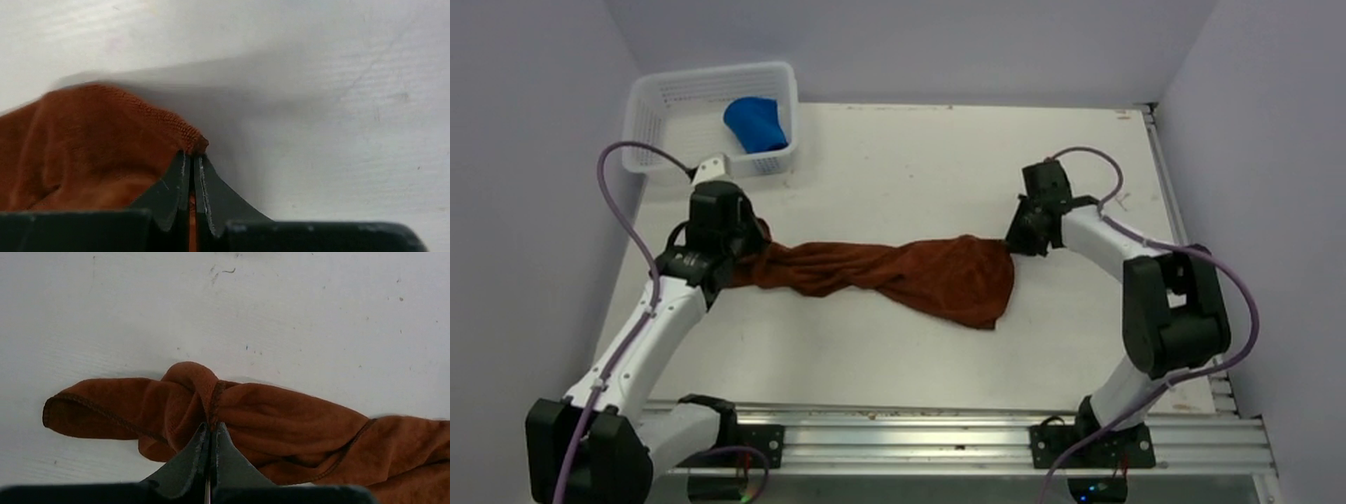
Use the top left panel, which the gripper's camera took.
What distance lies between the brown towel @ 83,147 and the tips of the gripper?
7.9 cm

